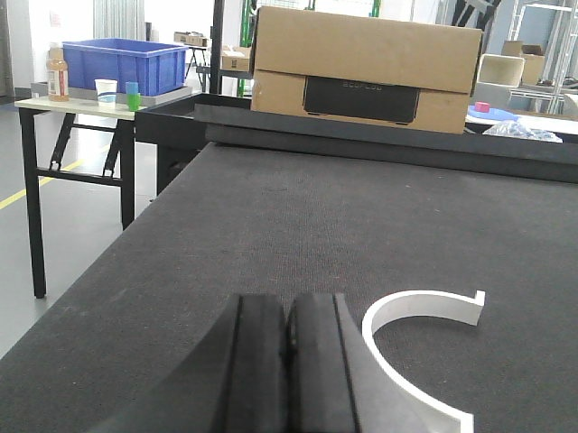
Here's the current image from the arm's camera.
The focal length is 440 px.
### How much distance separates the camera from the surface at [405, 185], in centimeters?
approx. 81.1 centimeters

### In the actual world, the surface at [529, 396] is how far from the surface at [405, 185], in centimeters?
approx. 51.8 centimeters

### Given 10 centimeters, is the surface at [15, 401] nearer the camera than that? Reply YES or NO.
NO

